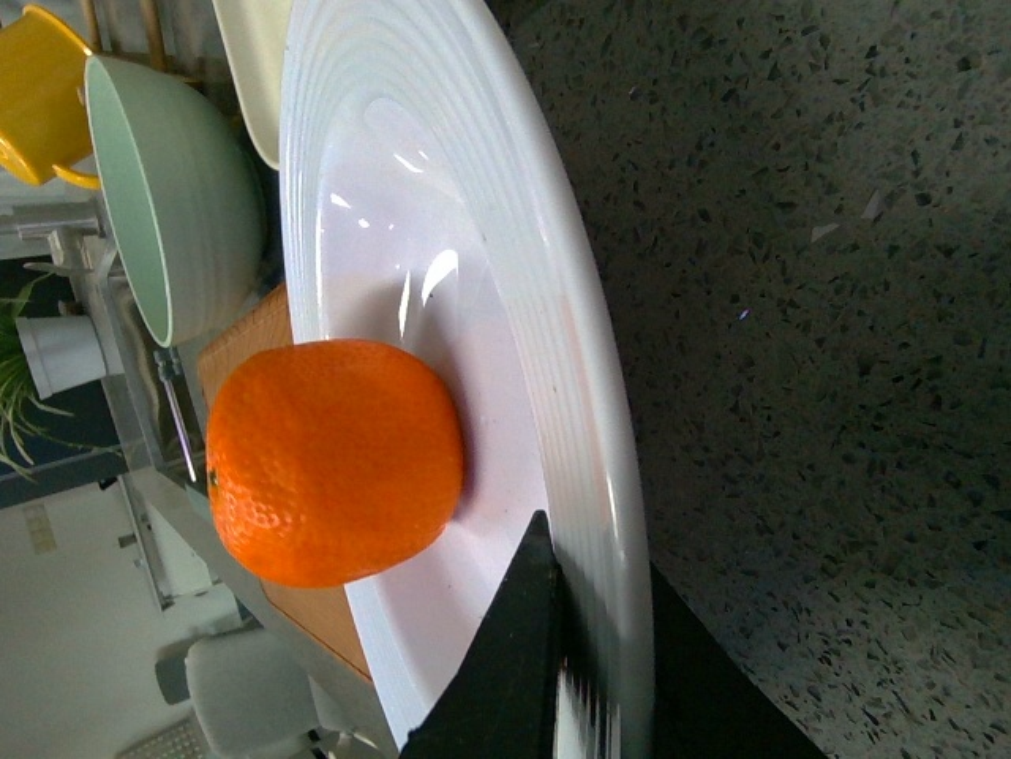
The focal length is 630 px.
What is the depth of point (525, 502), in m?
0.153
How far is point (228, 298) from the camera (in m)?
0.294
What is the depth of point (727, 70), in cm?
11.0
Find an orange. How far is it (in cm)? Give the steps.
Position in the image: (334, 459)
Endpoints: (323, 341), (347, 582)
Apparent size = sqrt((347 - 323)**2 + (582 - 341)**2) = 242 px
Actual size ~ 6.1 cm
Depth = focal length * actual size / apparent size = 630 * 6.1 / 242 = 15.9 cm
